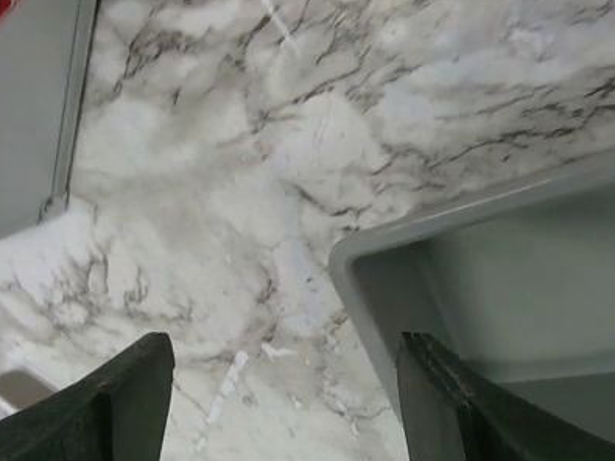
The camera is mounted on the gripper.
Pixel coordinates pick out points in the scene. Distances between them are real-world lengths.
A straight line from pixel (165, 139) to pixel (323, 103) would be 3 in long.
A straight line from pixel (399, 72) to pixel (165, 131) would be 4 in long.
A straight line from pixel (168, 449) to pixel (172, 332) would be 3 in long.
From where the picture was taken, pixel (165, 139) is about 10 in away.
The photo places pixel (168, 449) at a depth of 13 in.
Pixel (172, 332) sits 12 in from the camera.
